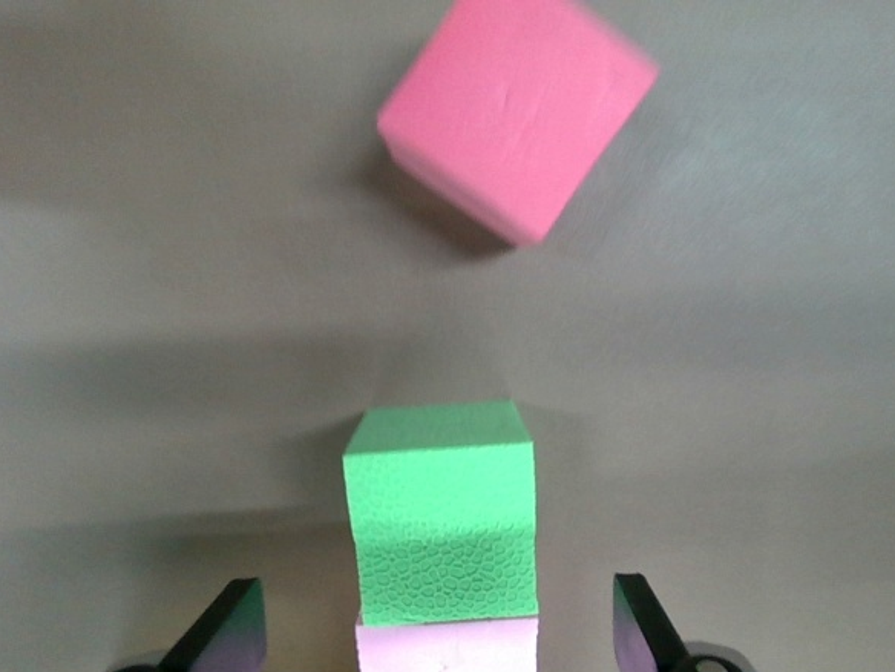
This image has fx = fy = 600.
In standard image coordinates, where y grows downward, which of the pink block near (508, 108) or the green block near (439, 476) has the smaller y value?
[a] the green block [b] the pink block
b

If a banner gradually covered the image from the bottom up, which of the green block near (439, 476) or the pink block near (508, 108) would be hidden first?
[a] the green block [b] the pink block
a

